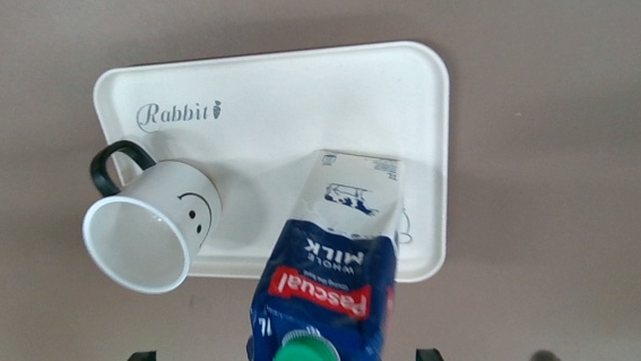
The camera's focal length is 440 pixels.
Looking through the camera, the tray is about 37.8 cm away.
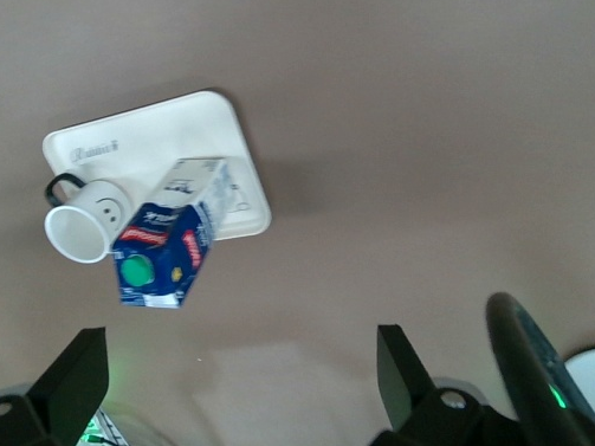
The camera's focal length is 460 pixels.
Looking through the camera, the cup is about 66.8 cm away.
